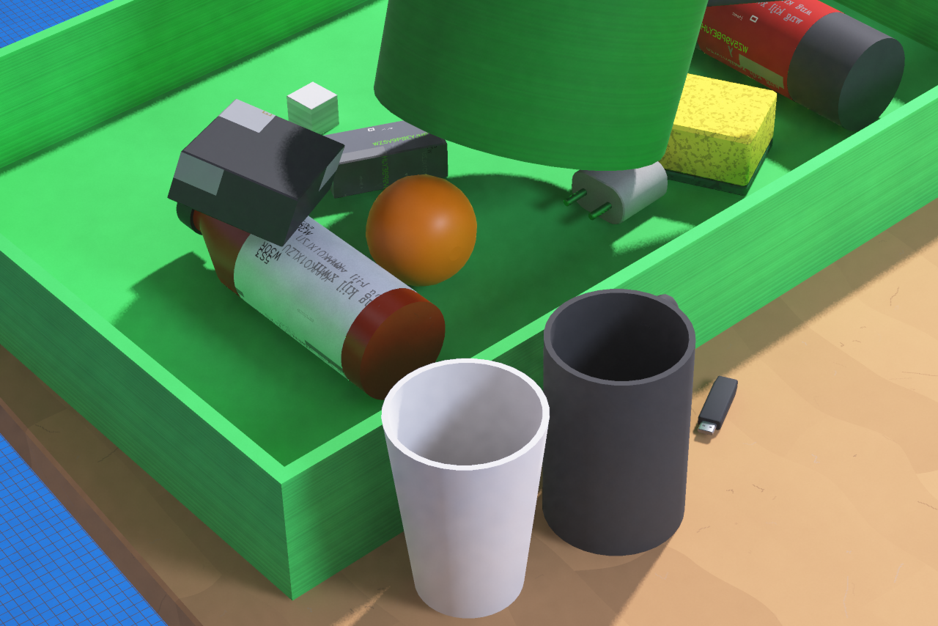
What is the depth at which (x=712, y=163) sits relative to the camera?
4.087 ft

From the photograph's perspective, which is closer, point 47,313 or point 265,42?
point 47,313

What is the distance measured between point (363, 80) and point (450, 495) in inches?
18.64

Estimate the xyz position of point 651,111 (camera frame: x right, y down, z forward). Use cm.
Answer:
(9.6, -10.6, 113.9)

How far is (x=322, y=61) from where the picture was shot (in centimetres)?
137.2

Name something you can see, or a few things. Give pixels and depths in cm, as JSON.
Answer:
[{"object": "box", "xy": [256, 171], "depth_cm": 111.5}, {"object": "bottle", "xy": [327, 300], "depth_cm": 110.3}]

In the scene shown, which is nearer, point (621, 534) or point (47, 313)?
point (621, 534)

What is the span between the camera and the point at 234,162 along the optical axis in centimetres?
111.6

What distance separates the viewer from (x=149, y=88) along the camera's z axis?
1.336 metres

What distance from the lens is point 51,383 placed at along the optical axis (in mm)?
1130

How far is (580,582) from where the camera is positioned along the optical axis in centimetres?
102.0

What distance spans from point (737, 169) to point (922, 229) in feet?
0.361

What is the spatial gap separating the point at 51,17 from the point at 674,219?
2136mm

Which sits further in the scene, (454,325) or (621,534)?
(454,325)

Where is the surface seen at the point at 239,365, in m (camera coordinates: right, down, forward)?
(-0.121, 0.028, 1.142)

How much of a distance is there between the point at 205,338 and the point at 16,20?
7.067 feet

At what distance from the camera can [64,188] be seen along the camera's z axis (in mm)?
1269

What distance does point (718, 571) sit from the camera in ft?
3.359
